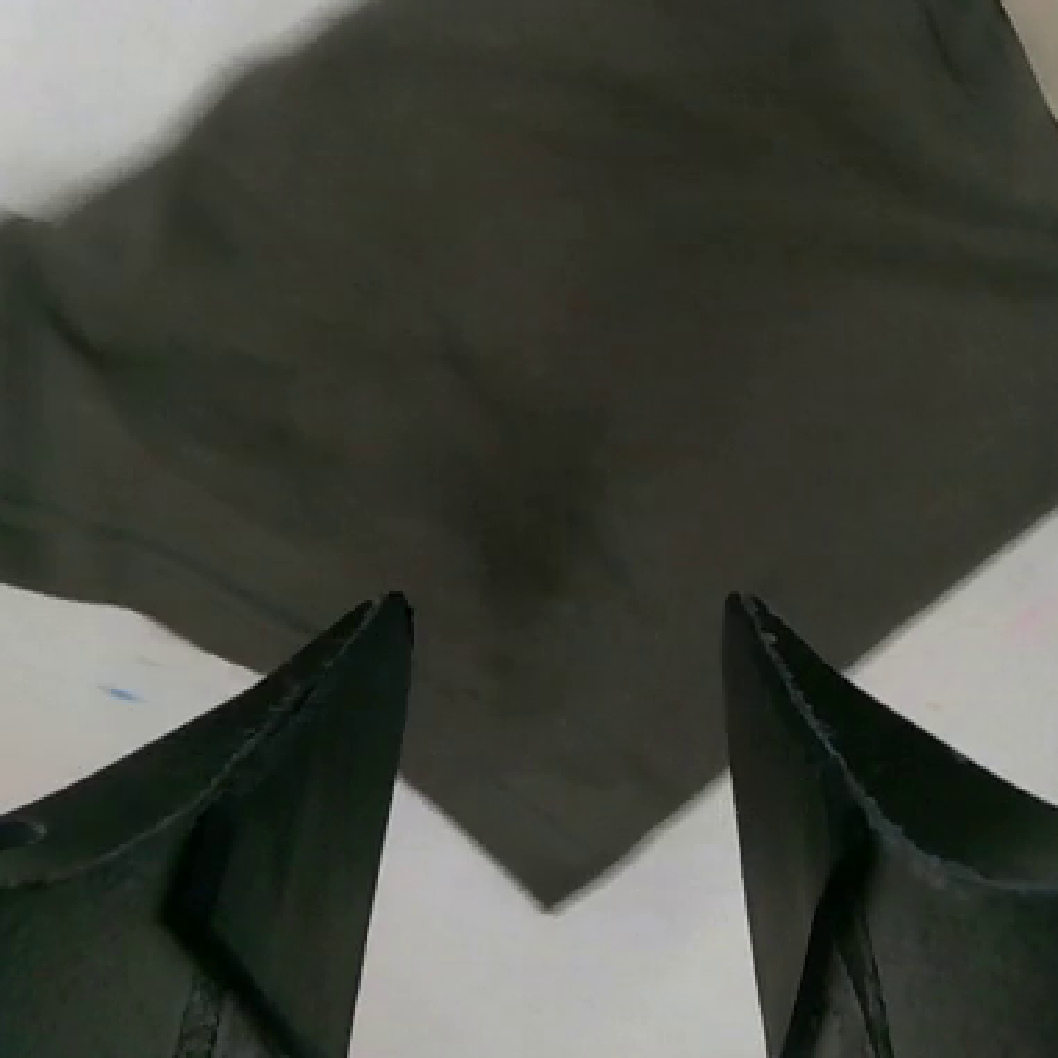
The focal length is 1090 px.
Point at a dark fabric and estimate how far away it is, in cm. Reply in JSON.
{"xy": [662, 262], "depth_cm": 19.3}
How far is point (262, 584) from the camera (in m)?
0.214
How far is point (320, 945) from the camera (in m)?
0.100
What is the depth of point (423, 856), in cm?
23.8
